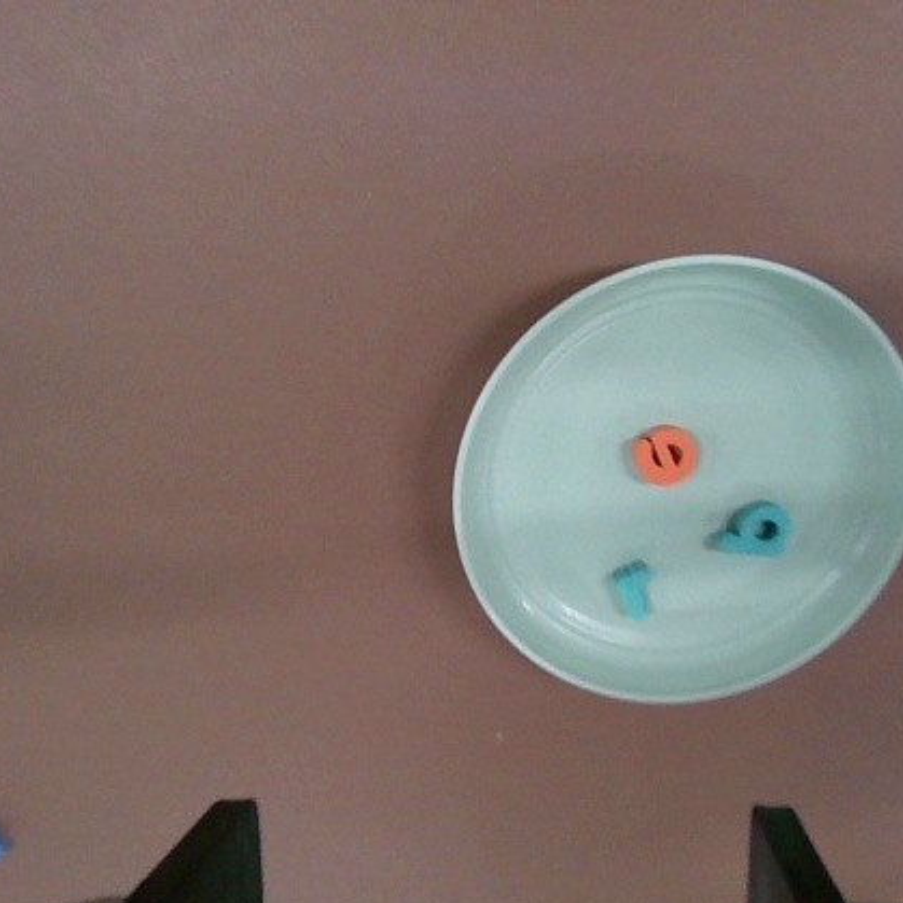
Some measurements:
How much is the width of the green plate at 843,367?
19.8cm, roughly.
Work out how far the green plate at 843,367 is from the camera's viewpoint.
34.3cm from the camera.
